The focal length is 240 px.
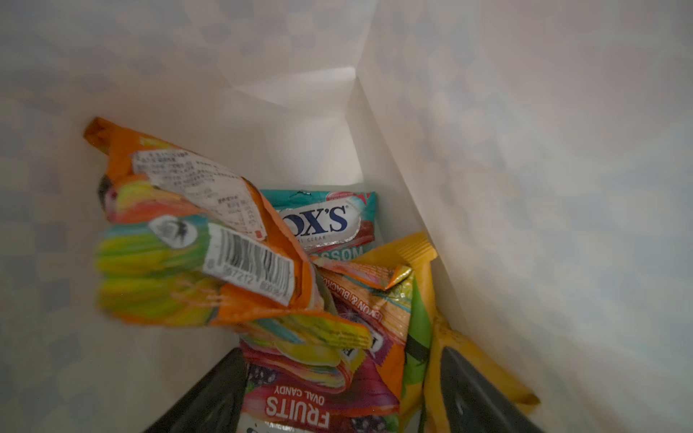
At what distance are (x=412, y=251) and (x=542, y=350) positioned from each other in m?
0.07

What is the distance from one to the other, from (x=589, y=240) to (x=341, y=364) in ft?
0.45

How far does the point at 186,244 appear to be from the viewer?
6.5 centimetres

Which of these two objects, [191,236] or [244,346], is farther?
[244,346]

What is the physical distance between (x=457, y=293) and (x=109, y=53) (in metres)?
0.21

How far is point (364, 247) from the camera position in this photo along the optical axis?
0.643 ft

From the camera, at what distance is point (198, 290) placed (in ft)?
0.22

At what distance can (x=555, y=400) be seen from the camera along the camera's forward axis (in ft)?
0.38

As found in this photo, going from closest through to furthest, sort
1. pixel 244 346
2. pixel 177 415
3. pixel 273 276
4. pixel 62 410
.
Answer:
pixel 177 415, pixel 273 276, pixel 62 410, pixel 244 346

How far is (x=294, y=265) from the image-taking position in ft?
0.32

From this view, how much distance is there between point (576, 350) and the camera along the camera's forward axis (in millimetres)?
93

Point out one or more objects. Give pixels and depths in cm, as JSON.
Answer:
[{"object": "crumpled barcode packet", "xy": [195, 262], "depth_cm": 6.6}, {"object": "teal packet", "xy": [329, 221], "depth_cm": 19.1}, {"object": "pink-red packet", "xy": [300, 409], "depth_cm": 16.1}, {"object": "yellow packet", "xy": [419, 254], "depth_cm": 14.9}]

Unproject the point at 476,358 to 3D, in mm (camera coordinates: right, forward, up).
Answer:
(82, 149, -80)

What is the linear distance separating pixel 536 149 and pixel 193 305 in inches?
4.04

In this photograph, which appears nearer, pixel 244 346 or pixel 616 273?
pixel 616 273

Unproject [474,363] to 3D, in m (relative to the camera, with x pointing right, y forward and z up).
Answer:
(0.080, 0.148, -0.082)

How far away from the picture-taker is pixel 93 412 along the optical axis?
0.395ft

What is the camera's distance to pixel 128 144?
109 mm
